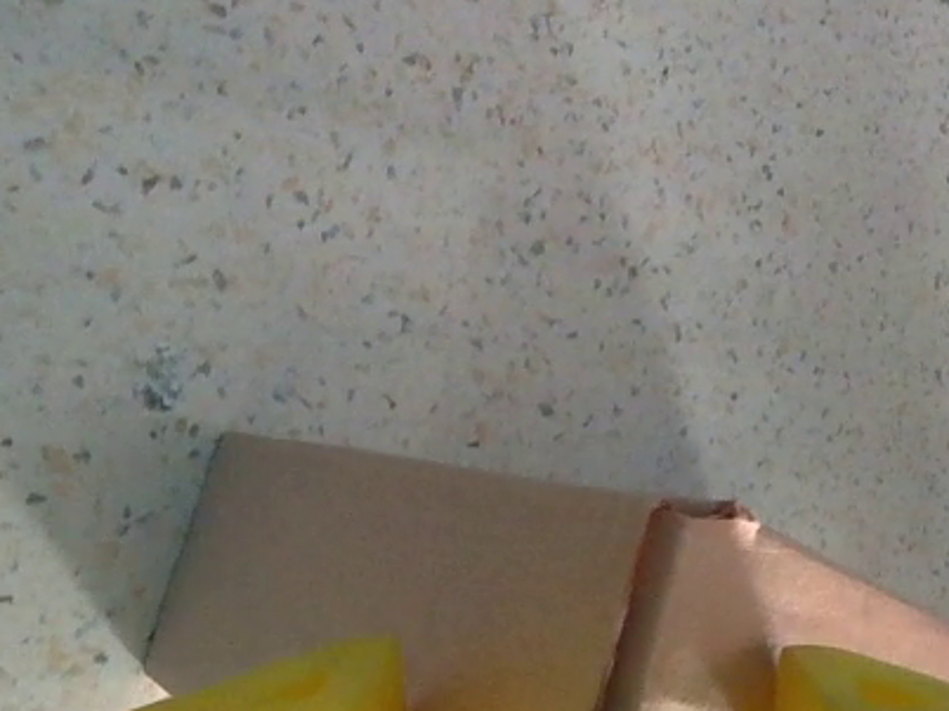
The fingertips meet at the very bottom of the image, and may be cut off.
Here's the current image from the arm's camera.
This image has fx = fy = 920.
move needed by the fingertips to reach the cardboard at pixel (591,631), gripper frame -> right by 0.000 meters, up by 0.013 meters and back by 0.005 meters
